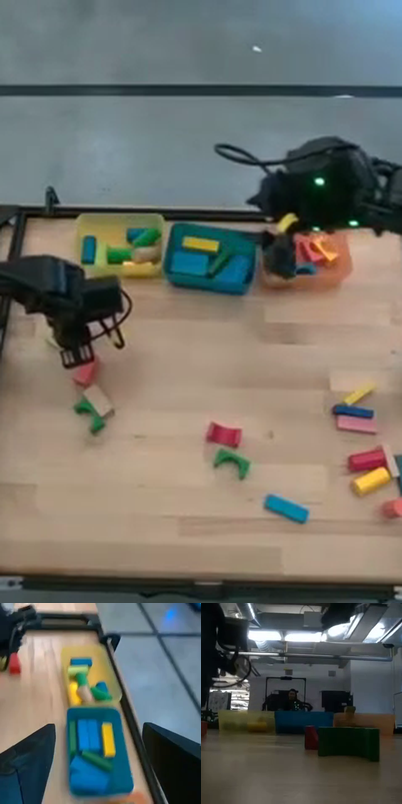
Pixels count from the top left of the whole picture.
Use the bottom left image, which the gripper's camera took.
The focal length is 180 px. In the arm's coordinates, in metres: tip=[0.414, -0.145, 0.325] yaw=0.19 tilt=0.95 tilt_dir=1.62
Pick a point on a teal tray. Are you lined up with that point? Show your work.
Teal tray: at (116, 784)
Spot straight below the gripper: (55, 795)
Gap right in the picture ≈ 0.127 m
Gap up in the picture ≈ 0.020 m
Picture right, in the arm's axes = (cos(yaw), sin(yaw)) = (cos(0.19), sin(0.19)) = (0.982, 0.189)
Picture up, in the arm's axes = (-sin(yaw), cos(yaw)) = (-0.189, 0.982)
Move = gap right × picture right + gap up × picture up = 0.127 × (0.982, 0.189) + 0.020 × (-0.189, 0.982) = (0.121, 0.044) m
Goal = tip + move = (0.414, -0.145) + (0.121, 0.044) = (0.535, -0.101) m
Length of the move = √(0.121² + 0.044²) = 0.129 m
Lined up (within 0.02 m)? 0.129 ≥ 0.02, so no
